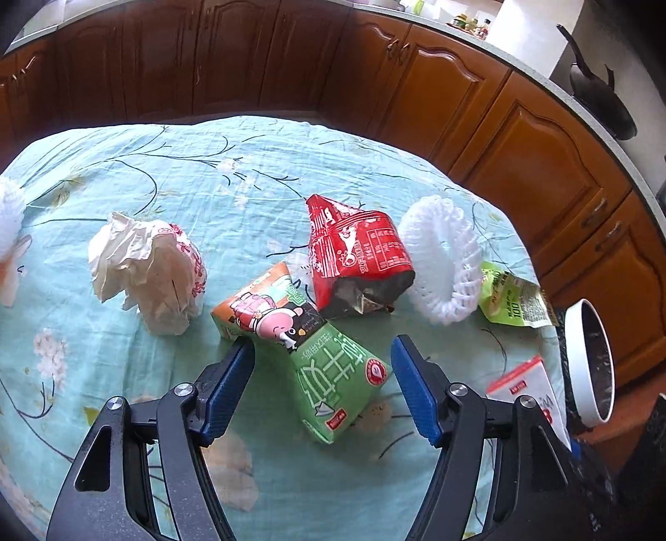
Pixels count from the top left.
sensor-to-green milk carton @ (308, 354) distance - 4 inches
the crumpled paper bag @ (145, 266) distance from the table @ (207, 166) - 6 inches
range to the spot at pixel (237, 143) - 9 inches
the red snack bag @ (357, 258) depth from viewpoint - 5 inches
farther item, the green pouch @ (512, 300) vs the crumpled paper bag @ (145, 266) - the green pouch
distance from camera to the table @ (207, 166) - 8 inches
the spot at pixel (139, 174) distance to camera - 7 inches
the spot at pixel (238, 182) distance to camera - 8 inches
